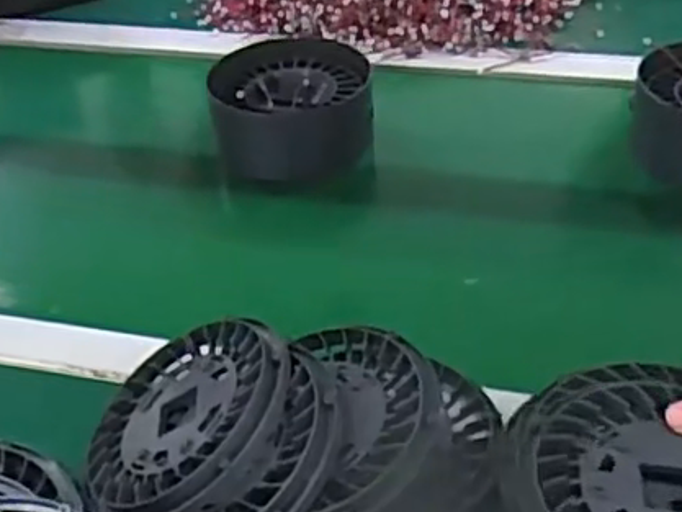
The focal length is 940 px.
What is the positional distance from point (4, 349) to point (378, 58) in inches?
19.42

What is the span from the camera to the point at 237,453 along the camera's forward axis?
468mm

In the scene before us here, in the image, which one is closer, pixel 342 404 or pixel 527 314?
pixel 342 404

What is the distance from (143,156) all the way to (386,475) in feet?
3.306

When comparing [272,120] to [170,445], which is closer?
[170,445]

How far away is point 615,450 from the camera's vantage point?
45.2 cm

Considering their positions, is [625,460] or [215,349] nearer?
[625,460]

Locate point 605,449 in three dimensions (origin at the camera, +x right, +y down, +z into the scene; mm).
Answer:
(125, 91, 453)

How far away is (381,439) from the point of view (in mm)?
482

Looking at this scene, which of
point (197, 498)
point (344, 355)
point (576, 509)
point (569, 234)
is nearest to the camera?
point (576, 509)

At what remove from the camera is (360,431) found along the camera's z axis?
499mm

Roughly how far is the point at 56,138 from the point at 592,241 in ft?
2.586

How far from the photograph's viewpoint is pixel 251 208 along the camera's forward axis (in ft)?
2.737

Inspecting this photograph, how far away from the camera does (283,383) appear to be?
0.501m

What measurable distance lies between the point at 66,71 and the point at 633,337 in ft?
2.641

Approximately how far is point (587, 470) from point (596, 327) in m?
0.442

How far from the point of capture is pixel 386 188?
0.866m

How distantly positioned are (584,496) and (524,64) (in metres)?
0.582

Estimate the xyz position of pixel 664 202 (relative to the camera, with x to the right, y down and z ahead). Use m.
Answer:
(0.282, -0.047, 0.825)

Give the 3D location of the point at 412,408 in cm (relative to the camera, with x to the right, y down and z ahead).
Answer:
(3.7, 7.8, 48.9)

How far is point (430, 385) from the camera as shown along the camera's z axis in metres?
0.498

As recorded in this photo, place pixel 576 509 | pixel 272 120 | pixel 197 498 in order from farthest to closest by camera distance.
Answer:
pixel 272 120 > pixel 197 498 > pixel 576 509

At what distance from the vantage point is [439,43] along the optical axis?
37.62 inches
